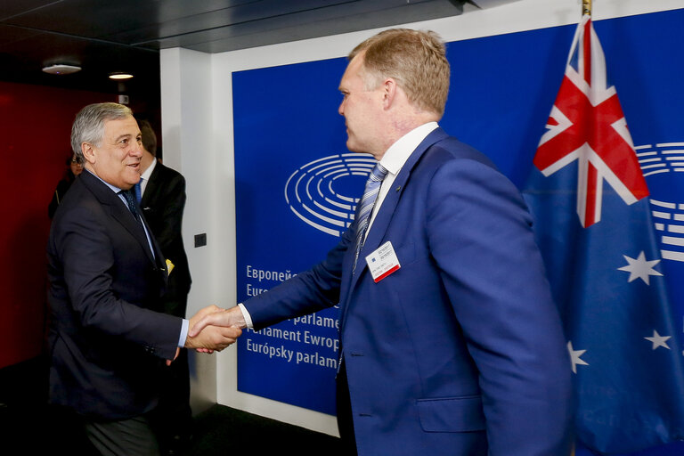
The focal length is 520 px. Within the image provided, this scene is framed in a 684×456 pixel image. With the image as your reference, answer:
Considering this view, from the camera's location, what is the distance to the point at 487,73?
2.58m

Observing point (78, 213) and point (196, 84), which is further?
point (196, 84)

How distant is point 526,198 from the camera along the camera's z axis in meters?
2.20

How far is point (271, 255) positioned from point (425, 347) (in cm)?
229

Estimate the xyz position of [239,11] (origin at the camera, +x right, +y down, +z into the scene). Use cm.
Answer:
(-50, -106, 253)

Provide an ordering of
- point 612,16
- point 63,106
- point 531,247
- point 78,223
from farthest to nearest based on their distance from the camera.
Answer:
point 63,106 > point 612,16 > point 78,223 > point 531,247

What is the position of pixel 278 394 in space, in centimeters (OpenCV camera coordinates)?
(-43, 112, 352)

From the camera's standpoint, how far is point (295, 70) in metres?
3.19

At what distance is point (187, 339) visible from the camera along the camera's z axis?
201 cm

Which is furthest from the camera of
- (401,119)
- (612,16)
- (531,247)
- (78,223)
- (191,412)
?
(191,412)

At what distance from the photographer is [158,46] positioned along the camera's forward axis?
330 centimetres

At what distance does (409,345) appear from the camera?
1254mm

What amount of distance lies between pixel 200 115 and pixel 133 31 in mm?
686

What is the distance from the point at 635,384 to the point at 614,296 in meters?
0.36

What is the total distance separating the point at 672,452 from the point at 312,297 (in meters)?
1.74

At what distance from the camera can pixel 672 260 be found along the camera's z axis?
220 centimetres

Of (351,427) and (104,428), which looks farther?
(104,428)

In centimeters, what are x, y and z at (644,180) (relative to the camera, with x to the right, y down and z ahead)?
(115, -18, 197)

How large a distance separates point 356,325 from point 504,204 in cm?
48

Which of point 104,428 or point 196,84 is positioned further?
point 196,84

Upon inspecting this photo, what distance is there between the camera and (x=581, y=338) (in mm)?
2139

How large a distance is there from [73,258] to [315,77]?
6.05 feet

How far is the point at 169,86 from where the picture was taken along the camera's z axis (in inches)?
132
